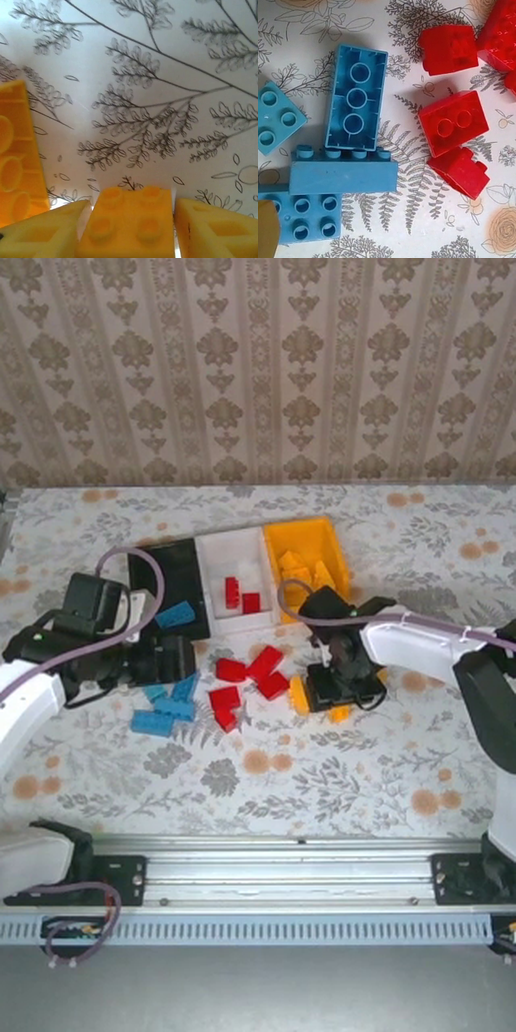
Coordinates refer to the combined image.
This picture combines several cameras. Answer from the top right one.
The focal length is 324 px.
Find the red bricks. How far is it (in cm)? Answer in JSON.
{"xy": [455, 120], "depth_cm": 22.9}
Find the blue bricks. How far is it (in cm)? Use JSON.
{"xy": [353, 98], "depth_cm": 20.7}
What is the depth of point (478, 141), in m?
0.261
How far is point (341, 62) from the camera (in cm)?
20.6
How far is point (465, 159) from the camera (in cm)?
22.1
